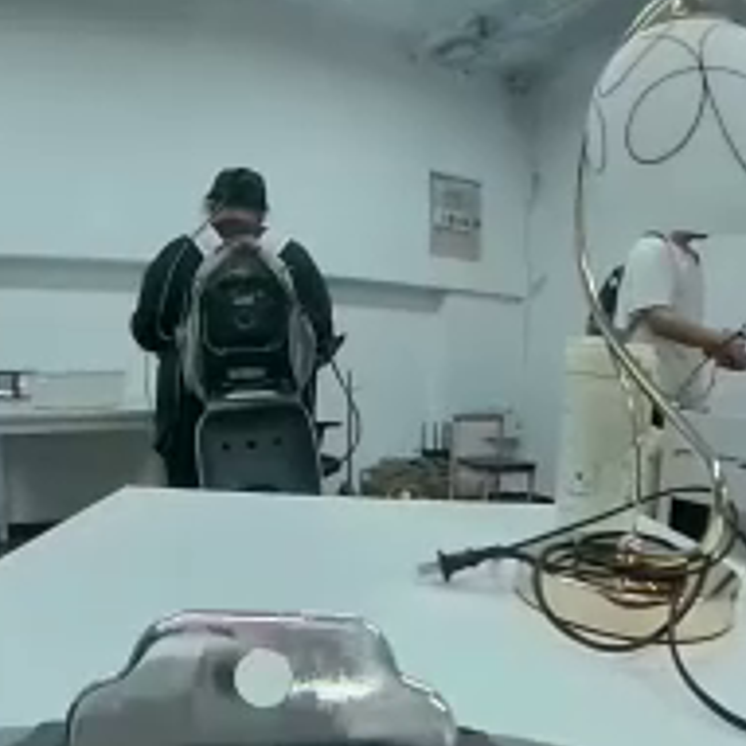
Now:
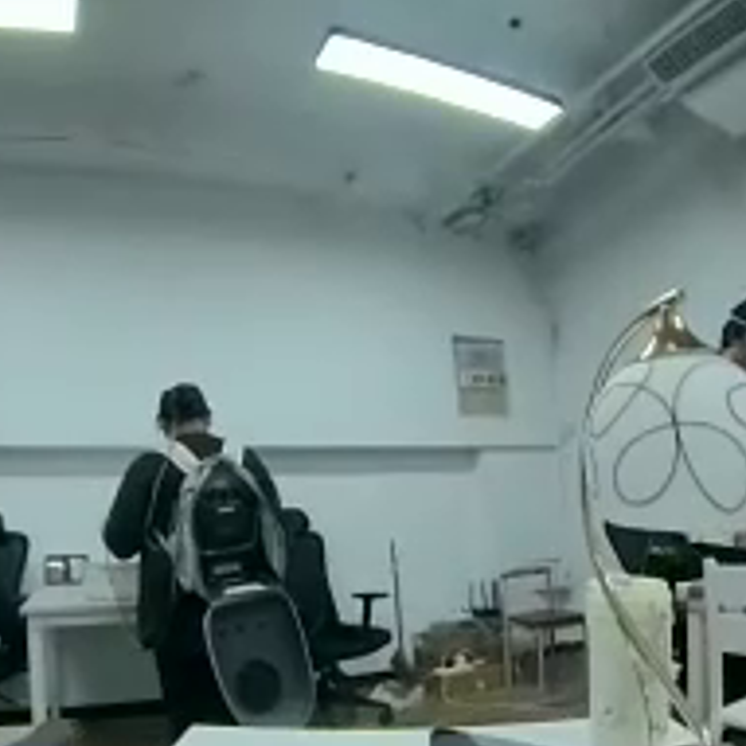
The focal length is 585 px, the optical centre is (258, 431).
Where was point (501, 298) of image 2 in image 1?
[485, 139]
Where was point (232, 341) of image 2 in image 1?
[198, 154]
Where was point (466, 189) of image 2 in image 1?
[461, 17]
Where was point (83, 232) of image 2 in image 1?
[43, 28]
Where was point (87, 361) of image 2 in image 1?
[43, 169]
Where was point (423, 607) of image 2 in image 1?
[375, 441]
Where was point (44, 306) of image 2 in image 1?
out of view
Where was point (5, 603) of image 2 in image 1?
out of view
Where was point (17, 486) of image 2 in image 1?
out of view
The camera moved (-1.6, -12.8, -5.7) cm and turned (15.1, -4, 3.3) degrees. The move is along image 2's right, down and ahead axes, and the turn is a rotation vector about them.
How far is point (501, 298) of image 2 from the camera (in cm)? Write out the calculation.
Same point in image 1: (485, 139)
Lens distortion: too large to triangulate
Depth ~ 390.6 cm
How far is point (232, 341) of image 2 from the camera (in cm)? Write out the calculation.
Same point in image 1: (198, 154)
Lens distortion: too large to triangulate
Depth ~ 324.2 cm
